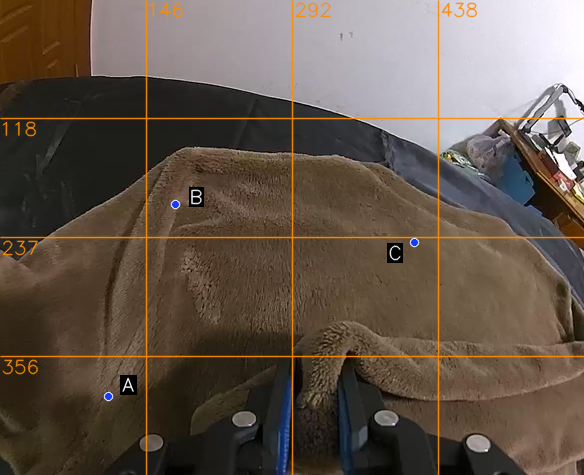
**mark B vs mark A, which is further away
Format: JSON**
{"estimate": "mark B"}

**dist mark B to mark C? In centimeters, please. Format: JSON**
{"estimate_cm": 15.8}

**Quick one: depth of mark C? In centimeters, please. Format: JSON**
{"estimate_cm": 20.1}

